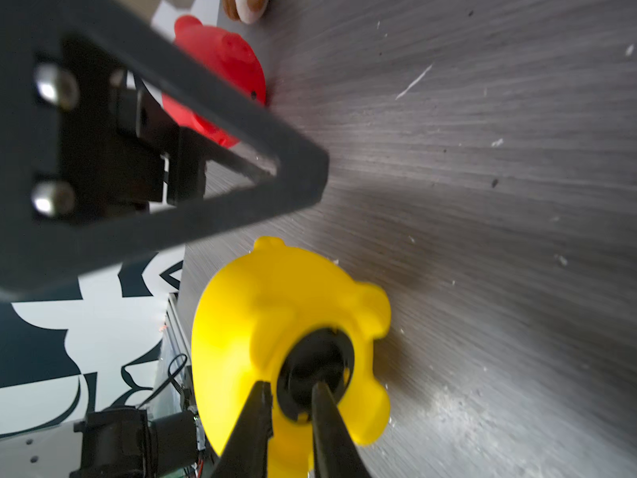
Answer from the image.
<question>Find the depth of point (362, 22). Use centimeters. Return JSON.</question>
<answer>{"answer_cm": 20}</answer>
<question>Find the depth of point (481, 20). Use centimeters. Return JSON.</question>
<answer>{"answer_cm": 14}</answer>
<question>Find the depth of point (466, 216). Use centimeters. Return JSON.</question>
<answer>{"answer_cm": 14}</answer>
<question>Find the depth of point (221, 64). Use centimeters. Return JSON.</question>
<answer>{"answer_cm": 24}</answer>
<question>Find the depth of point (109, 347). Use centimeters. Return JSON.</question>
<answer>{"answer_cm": 54}</answer>
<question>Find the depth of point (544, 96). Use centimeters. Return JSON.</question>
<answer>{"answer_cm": 12}</answer>
